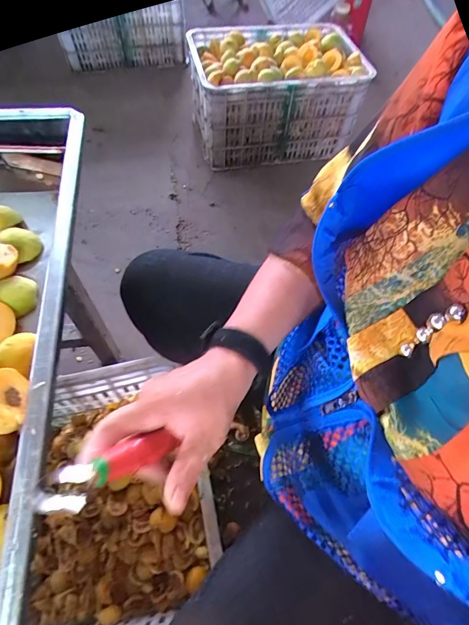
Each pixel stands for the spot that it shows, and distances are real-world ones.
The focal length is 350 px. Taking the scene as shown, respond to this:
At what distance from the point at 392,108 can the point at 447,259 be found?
0.436 feet

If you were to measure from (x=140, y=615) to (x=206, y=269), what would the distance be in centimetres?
49.4

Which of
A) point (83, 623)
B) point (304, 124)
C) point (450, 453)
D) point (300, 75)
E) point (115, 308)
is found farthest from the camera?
point (304, 124)

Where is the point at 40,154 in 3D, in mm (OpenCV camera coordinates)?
(-279, -228, 501)

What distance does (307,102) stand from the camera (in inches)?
38.64

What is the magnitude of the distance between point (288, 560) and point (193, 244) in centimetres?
78.5

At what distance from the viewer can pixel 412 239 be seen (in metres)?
0.188

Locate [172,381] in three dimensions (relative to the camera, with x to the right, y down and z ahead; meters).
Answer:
(-0.048, 0.053, 0.269)

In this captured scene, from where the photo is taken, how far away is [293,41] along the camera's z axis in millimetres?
1028

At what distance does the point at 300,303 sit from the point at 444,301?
13.7 cm

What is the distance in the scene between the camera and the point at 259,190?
109.1cm

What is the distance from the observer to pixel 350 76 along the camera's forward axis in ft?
3.181

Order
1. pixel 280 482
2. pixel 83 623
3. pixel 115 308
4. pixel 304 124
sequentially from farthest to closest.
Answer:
pixel 304 124 > pixel 115 308 > pixel 83 623 > pixel 280 482

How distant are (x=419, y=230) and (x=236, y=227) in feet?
2.912

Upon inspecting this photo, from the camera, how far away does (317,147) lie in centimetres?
112.7

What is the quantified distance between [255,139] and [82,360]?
0.789 m

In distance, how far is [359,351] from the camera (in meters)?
0.216

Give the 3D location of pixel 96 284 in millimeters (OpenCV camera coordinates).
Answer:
(-345, -70, 869)

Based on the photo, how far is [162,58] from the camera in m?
1.030

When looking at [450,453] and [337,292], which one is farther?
[337,292]

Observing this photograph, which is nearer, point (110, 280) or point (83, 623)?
point (83, 623)

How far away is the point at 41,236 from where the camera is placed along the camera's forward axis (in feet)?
1.592

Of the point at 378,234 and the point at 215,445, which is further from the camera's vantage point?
the point at 215,445
